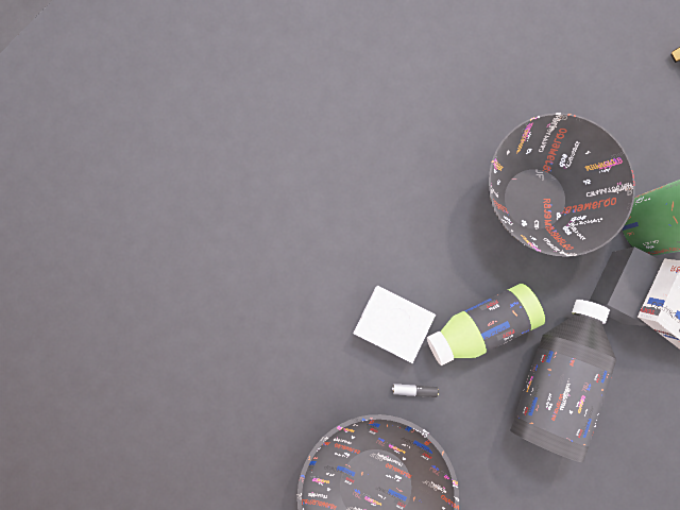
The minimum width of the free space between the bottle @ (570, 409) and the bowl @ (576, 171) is 49 mm.
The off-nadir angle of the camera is 6 degrees.
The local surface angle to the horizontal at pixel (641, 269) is 0 degrees.
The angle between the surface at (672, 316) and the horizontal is 27 degrees.
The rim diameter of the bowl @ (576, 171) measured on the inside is 132 mm.
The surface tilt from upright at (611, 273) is 0 degrees.
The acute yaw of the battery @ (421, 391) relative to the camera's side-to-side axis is 4 degrees.
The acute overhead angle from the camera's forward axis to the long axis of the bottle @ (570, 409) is 19 degrees.
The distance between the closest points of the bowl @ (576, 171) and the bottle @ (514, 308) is 38 mm.
